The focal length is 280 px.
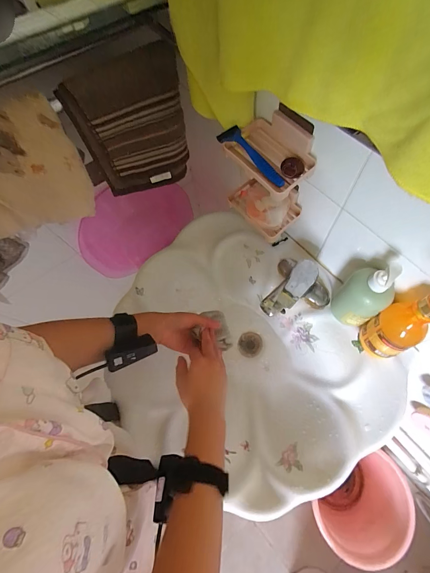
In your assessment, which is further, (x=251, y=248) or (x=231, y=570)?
(x=231, y=570)

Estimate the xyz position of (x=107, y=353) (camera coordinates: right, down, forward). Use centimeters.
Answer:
(-15.5, 9.6, 45.5)

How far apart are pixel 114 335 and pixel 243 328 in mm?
326

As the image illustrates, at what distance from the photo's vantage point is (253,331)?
706 mm

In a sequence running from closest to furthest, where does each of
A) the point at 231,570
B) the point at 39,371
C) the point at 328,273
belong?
the point at 39,371, the point at 328,273, the point at 231,570

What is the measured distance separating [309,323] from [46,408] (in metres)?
0.443

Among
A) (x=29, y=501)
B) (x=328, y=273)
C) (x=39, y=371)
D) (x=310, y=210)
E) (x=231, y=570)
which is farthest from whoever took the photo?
(x=231, y=570)

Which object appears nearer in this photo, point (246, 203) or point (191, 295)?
point (246, 203)

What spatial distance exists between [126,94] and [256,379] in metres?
0.608

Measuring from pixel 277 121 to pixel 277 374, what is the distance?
527 millimetres

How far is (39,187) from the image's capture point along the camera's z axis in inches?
17.06

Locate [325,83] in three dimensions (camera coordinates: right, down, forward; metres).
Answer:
(0.125, -0.230, 0.281)

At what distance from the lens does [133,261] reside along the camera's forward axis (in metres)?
0.851

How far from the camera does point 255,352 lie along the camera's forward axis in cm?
69.5

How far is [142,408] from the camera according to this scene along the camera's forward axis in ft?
1.801

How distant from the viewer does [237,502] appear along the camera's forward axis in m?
0.483

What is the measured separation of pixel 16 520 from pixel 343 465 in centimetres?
45.9

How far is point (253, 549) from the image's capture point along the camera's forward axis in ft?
3.710

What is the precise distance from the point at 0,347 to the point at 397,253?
48.1 centimetres

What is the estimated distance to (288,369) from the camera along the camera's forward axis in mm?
659

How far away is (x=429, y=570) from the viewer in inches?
41.95

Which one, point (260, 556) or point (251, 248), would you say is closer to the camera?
point (251, 248)

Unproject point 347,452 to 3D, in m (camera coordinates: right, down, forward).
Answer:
(0.230, 0.279, 0.482)
